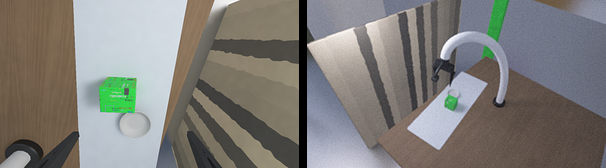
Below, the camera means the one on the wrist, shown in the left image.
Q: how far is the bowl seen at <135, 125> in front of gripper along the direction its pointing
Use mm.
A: 238 mm
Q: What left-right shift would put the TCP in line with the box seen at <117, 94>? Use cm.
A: 4.8 cm to the left
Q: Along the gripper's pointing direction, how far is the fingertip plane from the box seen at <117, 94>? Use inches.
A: 6.4 in
